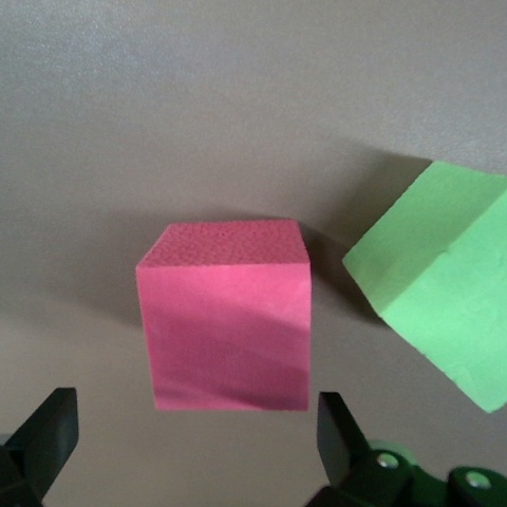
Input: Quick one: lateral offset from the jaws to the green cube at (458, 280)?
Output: Right 0.087 m.
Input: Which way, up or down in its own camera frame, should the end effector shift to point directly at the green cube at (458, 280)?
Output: Up.
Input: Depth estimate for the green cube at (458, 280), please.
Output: 0.133 m.
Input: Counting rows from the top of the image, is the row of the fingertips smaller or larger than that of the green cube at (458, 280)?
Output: Larger.
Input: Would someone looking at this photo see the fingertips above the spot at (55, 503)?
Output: Yes.
